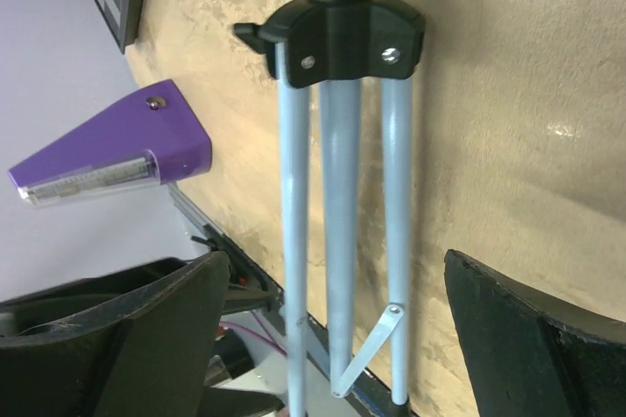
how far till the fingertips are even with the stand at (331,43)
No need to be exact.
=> about 0.06m
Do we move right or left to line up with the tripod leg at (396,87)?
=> right
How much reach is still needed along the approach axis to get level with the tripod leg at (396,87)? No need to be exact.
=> about 0.06m
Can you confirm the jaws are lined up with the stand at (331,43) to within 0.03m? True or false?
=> false
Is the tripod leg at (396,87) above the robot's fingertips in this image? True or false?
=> true
